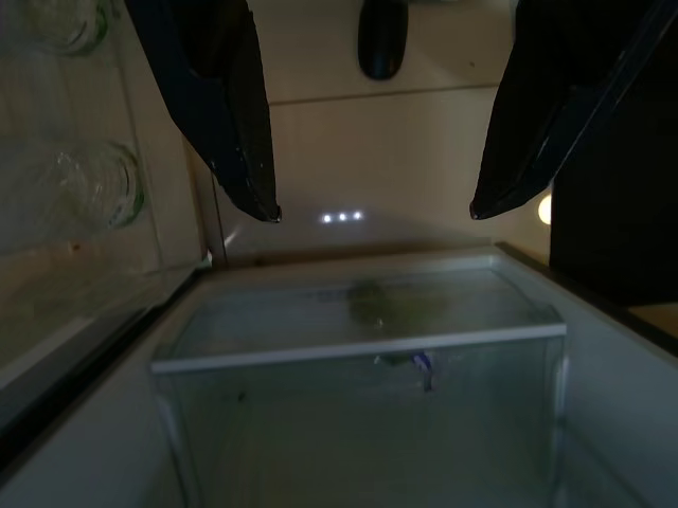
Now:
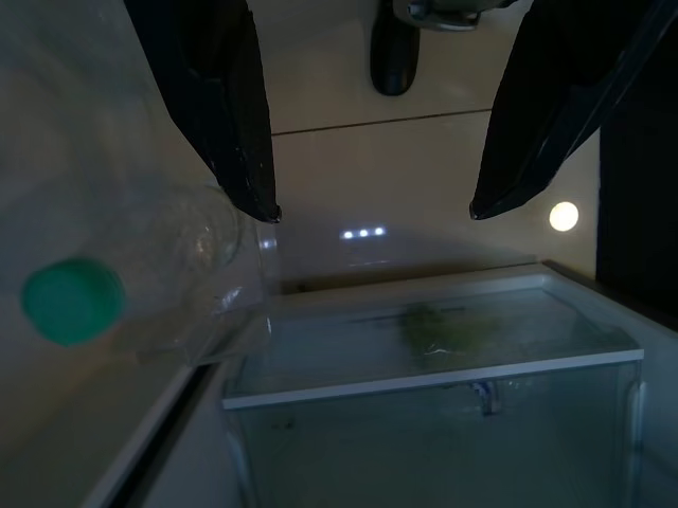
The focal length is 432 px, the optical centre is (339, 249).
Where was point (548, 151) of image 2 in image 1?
on the gripper
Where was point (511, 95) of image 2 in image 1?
on the gripper
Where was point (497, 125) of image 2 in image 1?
on the gripper
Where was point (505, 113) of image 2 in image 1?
on the gripper
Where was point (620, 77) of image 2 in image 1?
on the gripper
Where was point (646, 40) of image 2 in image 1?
on the gripper
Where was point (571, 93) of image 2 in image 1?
on the gripper
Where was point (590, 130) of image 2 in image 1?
on the gripper
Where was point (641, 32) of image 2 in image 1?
on the gripper
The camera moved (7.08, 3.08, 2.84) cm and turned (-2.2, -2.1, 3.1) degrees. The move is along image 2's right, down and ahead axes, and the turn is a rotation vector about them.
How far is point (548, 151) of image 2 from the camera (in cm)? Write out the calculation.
Match in image 1: it moves with the camera, so can't triangulate
Depth by eye ≈ 7.7 cm
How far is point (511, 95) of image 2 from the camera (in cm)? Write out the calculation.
Match in image 1: it moves with the camera, so can't triangulate
Depth by eye ≈ 8.6 cm
